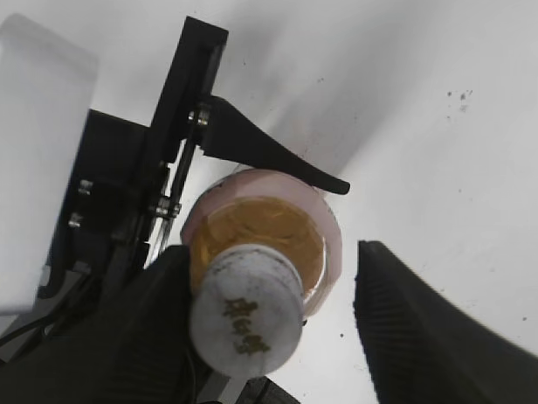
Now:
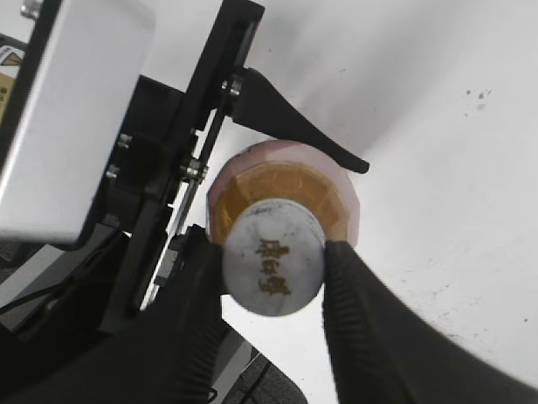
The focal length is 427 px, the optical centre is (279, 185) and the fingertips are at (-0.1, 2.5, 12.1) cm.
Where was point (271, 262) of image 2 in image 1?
[241, 321]
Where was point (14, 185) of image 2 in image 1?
out of view
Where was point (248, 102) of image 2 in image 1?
[216, 132]
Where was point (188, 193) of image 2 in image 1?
[163, 229]
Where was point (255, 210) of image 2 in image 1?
[215, 268]
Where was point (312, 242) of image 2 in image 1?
[279, 291]
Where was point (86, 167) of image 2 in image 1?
[33, 234]
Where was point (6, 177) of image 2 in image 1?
out of view
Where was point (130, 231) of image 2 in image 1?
[102, 277]
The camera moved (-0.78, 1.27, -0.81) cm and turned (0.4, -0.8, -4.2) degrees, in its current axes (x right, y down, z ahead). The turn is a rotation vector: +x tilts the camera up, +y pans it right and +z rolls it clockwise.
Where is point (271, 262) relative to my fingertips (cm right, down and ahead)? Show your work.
Same point in image 1: (241, 321)
Lens distortion: small
Without the rotation = (241, 321) rotated by (-0.4, 0.8, 4.2) degrees = (237, 321)
Shift in y = 321 - 262 = 59 px
Pixels from centre = 321 - 185 = 136 px
Depth = (focal length × move down - pixels from centre × move ahead) / shift = (427 × 1.27 - 136 × (-0.81)) / 59 = (542.29 - (-110.16)) / 59 = 652.45 / 59 = 11.1 cm
Right of the camera = (x - centre x) × depth / focal length = (271 - 279) × 11.1 / 427 = -0.2 cm
Down from the camera = (y - centre y) × depth / focal length = (262 - 185) × 11.1 / 427 = 2.0 cm
From the fingertips = (right, down, depth) - fingertips = (-0.2, 2.0, 11.1) - (-0.1, 2.5, 12.1) = (-0.1, -0.5, -1.0) cm
If I closed now, would that point be between the fingertips? yes
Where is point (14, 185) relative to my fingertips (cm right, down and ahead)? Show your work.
Same point in image 1: out of view, so can't triangulate
Estimated depth ≈ 10.2 cm
Right of the camera = (x - centre x) × depth / focal length = (14 - 279) × 10.2 / 427 = -6.3 cm
Down from the camera = (y - centre y) × depth / focal length = (185 - 185) × 10.2 / 427 = 0.0 cm
From the fingertips = (right, down, depth) - fingertips = (-6.3, 0.0, 10.2) - (-0.1, 2.5, 12.1) = (-6.2, -2.5, -1.9) cm
If I closed now, would that point be between the fingertips? no
